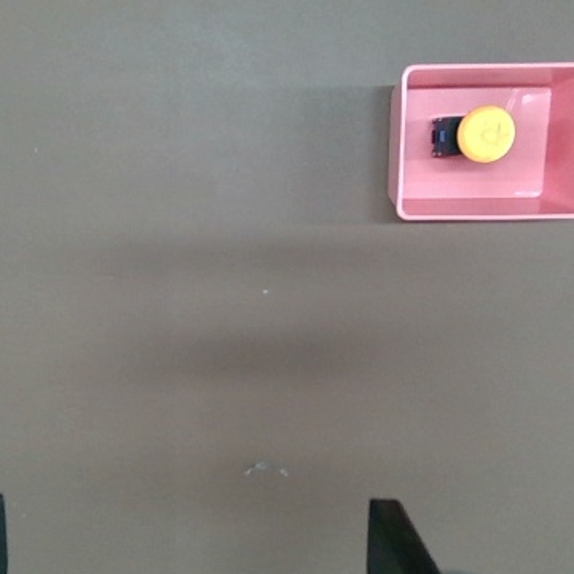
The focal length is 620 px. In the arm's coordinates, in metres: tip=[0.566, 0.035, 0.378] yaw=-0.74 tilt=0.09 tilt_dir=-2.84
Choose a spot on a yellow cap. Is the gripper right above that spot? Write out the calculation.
Yellow cap: pixel (487, 131)
Going straight down, the gripper lands at: (236, 273)
Gap right in the image: about 0.178 m
Gap up in the image: about 0.112 m
Image right, in the arm's axes = (cos(yaw), sin(yaw)) = (cos(-0.74), sin(-0.74)) = (0.738, -0.674)
Image up, in the arm's axes = (-sin(yaw), cos(yaw)) = (0.674, 0.738)
Move = gap right * image right + gap up * image up = 0.178 * (0.738, -0.674) + 0.112 * (0.674, 0.738) = (0.207, -0.037) m
New position = tip + move = (0.566, 0.035) + (0.207, -0.037) = (0.773, -0.002) m
Length of the move = sqrt(0.207^2 + (-0.037)^2) = 0.210 m
Lined up (within 0.02 m)? 0.210 >= 0.02, so no
